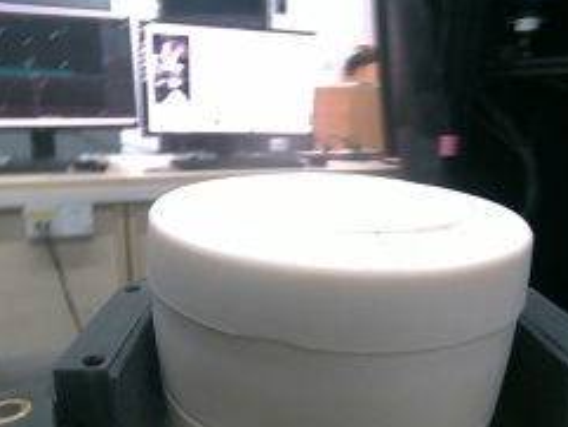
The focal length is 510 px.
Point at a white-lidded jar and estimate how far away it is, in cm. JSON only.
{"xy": [340, 281], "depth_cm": 5.9}
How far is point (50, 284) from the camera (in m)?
1.451
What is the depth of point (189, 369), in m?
0.072
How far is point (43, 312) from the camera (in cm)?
146.9
